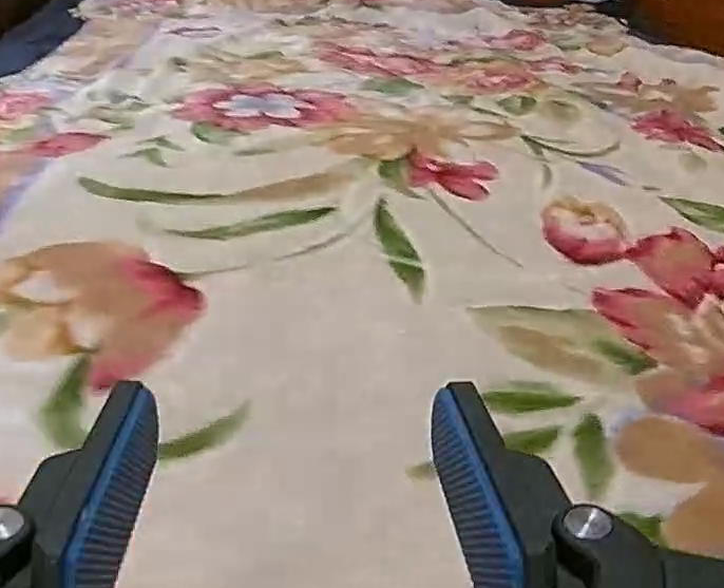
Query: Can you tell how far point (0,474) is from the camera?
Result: 0.237 meters
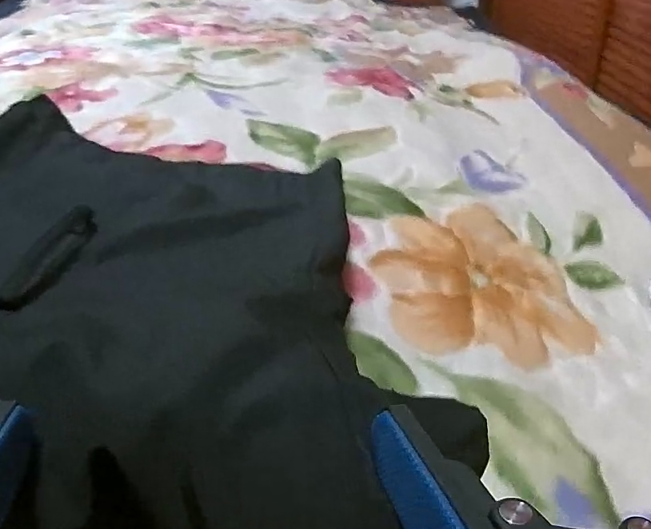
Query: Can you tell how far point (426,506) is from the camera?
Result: 0.087 meters
